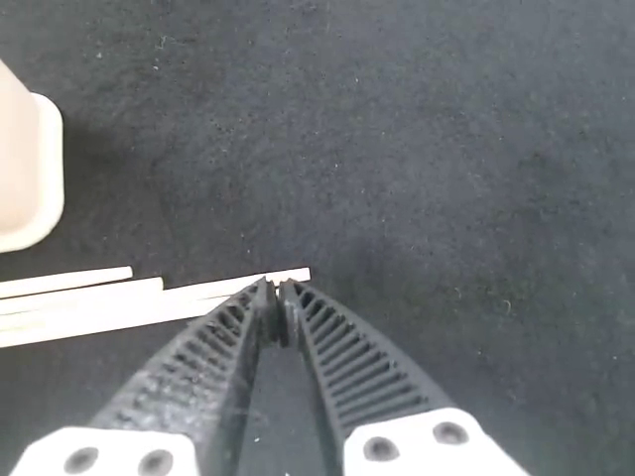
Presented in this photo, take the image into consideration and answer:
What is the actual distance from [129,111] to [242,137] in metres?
0.05

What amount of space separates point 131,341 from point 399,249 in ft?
0.35

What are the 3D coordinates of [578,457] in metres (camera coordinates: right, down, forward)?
(0.089, 0.075, 0.149)

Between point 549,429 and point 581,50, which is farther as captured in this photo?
point 581,50

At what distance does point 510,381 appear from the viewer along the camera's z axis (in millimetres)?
158

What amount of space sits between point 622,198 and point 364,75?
11.7 cm

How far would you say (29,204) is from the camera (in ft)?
0.57

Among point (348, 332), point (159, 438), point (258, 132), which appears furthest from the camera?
point (258, 132)

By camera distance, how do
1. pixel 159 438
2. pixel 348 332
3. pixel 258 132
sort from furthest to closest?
pixel 258 132, pixel 348 332, pixel 159 438

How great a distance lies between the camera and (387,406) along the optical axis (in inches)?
3.38

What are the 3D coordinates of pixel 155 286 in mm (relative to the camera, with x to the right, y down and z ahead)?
(-59, 21, 171)

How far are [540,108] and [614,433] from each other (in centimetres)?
12.8

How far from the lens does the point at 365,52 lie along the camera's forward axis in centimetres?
20.5

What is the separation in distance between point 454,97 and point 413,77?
20mm

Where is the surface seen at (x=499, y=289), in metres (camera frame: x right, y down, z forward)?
(0.070, 0.021, 0.169)

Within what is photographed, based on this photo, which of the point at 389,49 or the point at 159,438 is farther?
the point at 389,49

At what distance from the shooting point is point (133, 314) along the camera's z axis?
168 millimetres

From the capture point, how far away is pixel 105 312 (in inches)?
6.64

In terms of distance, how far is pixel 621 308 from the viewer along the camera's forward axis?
6.52 inches

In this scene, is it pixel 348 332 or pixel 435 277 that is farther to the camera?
pixel 435 277

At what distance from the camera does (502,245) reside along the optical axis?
0.17 meters

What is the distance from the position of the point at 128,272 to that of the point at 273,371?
6.7 centimetres

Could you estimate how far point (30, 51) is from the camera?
21.2 centimetres
